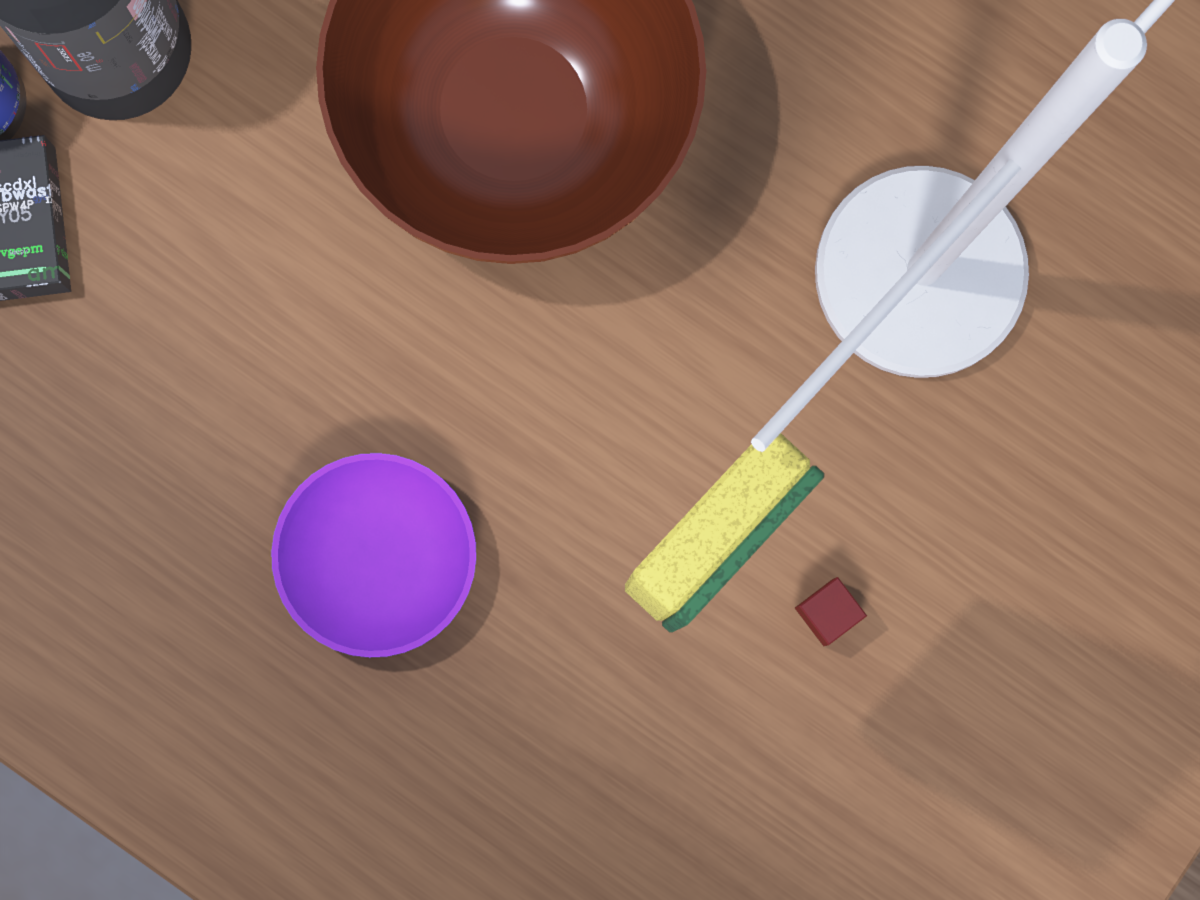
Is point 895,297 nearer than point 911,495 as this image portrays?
Yes

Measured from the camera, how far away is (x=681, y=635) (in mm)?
1126

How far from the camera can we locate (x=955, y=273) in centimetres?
113.4

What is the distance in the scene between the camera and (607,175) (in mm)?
1134

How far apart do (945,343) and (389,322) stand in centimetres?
27.3

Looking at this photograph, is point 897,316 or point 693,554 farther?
point 897,316

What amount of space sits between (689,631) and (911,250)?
21.6cm

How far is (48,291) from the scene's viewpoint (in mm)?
1127

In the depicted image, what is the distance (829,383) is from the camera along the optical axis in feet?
3.742

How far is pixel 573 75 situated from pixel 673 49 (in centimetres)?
6.2

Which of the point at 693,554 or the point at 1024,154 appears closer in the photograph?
the point at 693,554

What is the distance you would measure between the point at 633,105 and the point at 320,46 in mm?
160

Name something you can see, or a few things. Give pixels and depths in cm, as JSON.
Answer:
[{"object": "sponge", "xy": [722, 532], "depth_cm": 81.4}]

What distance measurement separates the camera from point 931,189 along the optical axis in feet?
3.734

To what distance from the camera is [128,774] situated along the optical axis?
43.79 inches

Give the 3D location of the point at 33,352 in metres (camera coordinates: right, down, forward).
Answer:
(-0.278, -0.048, 1.133)

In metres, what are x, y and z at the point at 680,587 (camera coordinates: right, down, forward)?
(0.028, 0.048, 0.812)

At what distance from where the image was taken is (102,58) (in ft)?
3.429
